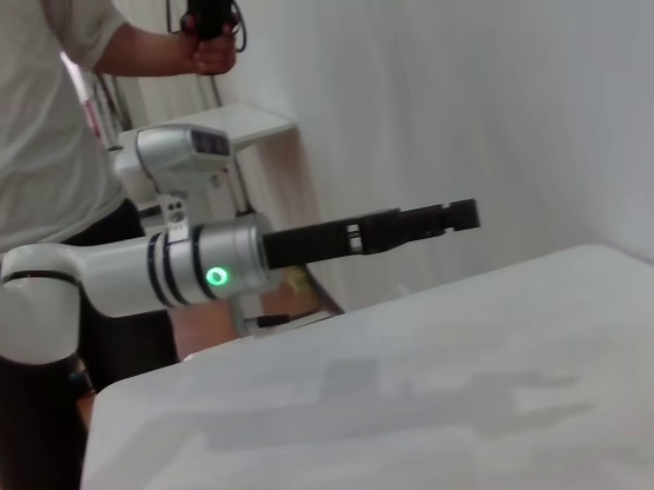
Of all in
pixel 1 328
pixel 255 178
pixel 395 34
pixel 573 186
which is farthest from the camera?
pixel 255 178

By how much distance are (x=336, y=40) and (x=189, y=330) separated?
61.55 inches

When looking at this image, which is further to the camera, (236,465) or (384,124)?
(384,124)

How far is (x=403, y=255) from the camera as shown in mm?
1557

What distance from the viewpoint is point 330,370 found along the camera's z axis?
29.00 inches

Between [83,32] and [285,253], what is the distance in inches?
29.67

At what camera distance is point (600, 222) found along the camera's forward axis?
841mm

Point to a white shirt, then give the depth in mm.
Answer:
[21, 86], 1027 mm

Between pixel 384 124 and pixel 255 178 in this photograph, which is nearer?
pixel 384 124

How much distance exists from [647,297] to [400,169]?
2.374 ft

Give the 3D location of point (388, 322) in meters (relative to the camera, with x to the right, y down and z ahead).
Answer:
(0.069, 0.088, 0.808)

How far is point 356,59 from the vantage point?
146.2 centimetres

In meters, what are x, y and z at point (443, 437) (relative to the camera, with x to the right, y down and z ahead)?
(0.097, 0.160, 0.596)

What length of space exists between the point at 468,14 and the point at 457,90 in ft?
0.409

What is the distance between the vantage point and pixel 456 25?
102.2 cm

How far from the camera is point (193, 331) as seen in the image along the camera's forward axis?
9.056 ft

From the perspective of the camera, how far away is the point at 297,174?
233.2cm

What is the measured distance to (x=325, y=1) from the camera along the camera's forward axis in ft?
5.034
